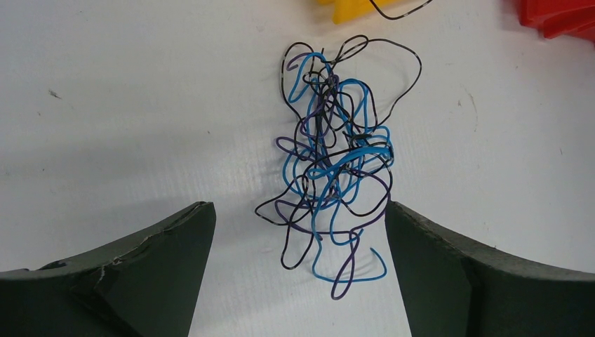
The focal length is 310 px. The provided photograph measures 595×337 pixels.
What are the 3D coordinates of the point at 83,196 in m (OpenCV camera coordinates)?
(-0.129, 0.015, 0.179)

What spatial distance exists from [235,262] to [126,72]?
0.139m

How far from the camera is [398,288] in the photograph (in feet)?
0.798

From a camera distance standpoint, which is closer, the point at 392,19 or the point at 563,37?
the point at 392,19

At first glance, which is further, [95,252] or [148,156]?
[148,156]

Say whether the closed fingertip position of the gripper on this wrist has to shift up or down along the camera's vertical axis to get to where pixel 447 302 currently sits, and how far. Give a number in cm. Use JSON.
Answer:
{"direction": "down", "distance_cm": 1.9}

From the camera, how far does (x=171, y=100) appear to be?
19.6 centimetres

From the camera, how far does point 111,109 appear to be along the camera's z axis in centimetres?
18.5

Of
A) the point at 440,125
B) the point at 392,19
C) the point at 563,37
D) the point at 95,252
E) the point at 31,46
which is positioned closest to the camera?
the point at 95,252

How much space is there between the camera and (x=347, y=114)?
23.4 centimetres

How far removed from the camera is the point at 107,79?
0.185 meters

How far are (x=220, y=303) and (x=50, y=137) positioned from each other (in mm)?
144

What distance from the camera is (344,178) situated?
0.760 ft

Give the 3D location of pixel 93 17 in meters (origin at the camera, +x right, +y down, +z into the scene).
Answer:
(-0.127, -0.093, 0.183)

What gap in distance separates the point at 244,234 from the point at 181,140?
7.5 centimetres

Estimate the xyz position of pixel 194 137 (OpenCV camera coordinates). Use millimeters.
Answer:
(-71, -22, 199)

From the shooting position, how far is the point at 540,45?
306mm

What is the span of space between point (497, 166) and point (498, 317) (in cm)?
26.2

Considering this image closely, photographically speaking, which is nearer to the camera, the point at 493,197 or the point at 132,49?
the point at 132,49

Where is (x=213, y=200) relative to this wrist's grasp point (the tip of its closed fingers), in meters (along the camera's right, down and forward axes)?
(-0.057, 0.001, 0.052)

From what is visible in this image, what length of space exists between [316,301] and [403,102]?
171 mm

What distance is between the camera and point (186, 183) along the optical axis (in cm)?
19.7

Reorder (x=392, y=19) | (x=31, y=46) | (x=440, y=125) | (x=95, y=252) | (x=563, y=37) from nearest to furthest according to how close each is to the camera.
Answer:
(x=95, y=252), (x=31, y=46), (x=392, y=19), (x=440, y=125), (x=563, y=37)

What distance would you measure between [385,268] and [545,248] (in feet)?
0.605

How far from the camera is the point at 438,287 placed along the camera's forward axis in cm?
9.2

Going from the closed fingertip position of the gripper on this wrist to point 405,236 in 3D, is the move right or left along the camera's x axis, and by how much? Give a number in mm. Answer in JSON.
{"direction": "right", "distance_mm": 43}

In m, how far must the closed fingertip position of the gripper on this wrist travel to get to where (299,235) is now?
0.075
